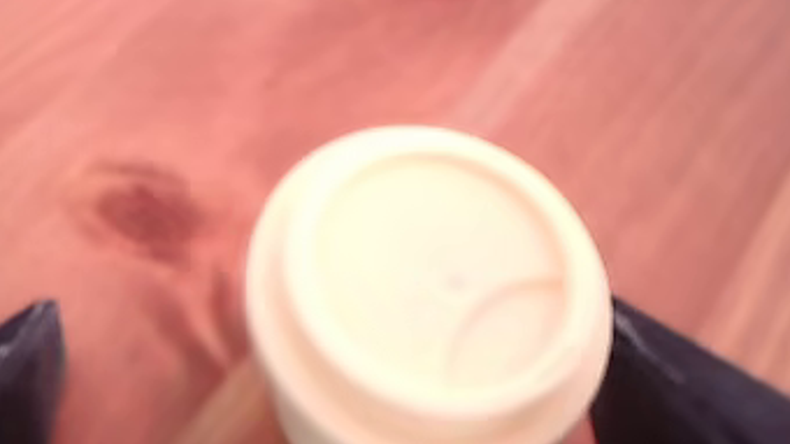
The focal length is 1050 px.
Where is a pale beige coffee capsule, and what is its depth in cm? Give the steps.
Location: (428, 294)
Endpoints: (252, 334), (605, 275)
Apparent span = √((605 - 252)² + (334 - 275)²) = 358 px
Real span ≈ 3.5 cm
Depth = focal length × real span / apparent span = 1050 × 3.5 / 358 = 10.3 cm
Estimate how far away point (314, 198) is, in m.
0.105
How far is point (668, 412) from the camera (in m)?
0.100
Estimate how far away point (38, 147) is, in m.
0.153
